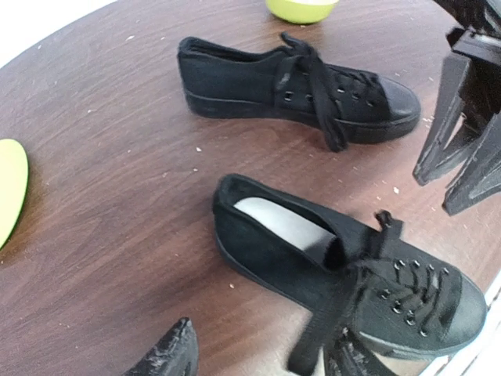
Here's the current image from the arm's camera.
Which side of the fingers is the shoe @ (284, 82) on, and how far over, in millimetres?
The off-center distance of the shoe @ (284, 82) from the gripper centerline is 20 mm to the right.
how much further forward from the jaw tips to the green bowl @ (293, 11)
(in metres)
The forward distance from the fingertips along the gripper's pointing direction to the green bowl @ (293, 11) is 0.301 m.
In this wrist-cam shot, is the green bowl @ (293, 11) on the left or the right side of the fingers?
Aligning the TCP with the green bowl @ (293, 11) requires a shift to the right.
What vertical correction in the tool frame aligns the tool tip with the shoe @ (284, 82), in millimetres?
For the arm to point straight at the shoe @ (284, 82), its up/down shift in gripper coordinates is 88 mm up.
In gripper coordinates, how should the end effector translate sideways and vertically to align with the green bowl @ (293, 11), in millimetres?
The alignment correction needed for the green bowl @ (293, 11) in gripper coordinates is 44 mm to the right and 190 mm up.
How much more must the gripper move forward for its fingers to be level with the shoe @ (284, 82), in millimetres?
Only counting the approach direction, the shoe @ (284, 82) is forward of the fingertip plane by 159 mm.
